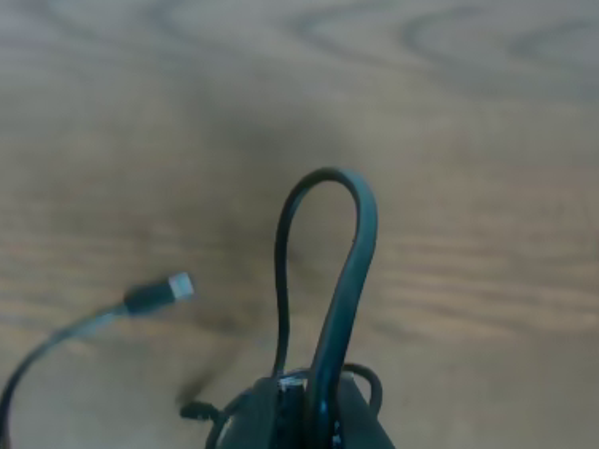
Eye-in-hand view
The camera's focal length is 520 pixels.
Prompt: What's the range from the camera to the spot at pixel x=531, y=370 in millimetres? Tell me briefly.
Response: Estimated at 334 mm.

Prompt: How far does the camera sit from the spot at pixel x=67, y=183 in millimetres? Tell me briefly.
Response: Close to 329 mm.

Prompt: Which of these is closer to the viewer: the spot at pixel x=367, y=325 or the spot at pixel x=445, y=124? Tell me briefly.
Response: It looks like the spot at pixel x=367, y=325 is nearer.

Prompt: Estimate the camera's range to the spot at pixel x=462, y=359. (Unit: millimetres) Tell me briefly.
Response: Roughly 329 mm.

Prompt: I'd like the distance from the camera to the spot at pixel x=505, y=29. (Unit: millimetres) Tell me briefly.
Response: I'd estimate 451 mm.

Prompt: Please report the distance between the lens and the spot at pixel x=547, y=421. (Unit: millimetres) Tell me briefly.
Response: 323 mm from the camera.

